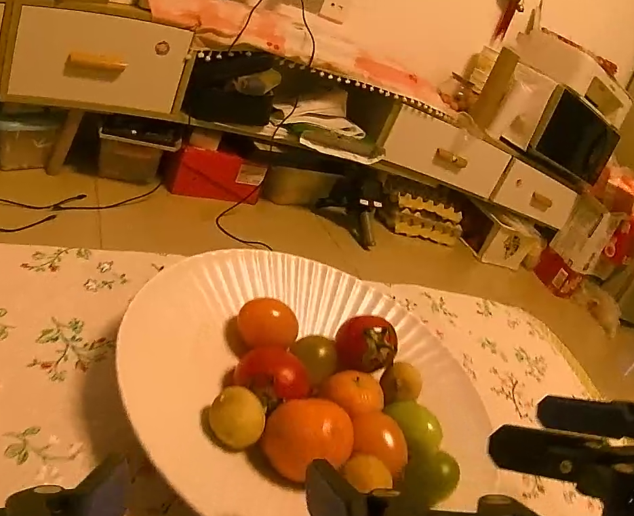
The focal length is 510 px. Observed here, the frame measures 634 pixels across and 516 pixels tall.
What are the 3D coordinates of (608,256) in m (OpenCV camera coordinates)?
(1.212, -0.064, 1.843)

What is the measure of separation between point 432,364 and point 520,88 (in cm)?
137.5

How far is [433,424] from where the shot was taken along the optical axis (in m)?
0.25

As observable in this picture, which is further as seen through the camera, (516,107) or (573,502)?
(516,107)

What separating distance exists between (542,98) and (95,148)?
1.30m

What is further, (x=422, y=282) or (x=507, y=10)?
(x=507, y=10)

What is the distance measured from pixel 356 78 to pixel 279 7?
0.30 meters

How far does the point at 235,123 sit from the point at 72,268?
0.90 m

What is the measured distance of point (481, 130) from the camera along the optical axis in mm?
1478

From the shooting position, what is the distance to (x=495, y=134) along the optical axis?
1.48m

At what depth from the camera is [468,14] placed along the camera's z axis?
58.91 inches

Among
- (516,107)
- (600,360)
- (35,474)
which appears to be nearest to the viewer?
(35,474)

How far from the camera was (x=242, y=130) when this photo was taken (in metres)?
1.15

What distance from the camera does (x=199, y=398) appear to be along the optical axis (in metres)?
0.23

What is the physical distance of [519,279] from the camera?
1766 millimetres

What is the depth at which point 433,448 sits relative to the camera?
0.23m

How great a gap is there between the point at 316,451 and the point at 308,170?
1161mm

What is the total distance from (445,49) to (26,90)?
4.093ft

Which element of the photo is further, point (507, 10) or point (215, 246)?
point (507, 10)

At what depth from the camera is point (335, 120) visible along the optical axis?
1.26 m

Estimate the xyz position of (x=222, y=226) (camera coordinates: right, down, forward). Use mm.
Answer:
(-213, -73, 1137)

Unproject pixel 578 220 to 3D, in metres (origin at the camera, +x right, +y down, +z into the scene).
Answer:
(1.022, -0.186, 1.779)

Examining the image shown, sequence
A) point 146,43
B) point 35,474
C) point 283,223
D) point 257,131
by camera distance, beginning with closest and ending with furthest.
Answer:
point 35,474 < point 146,43 < point 257,131 < point 283,223
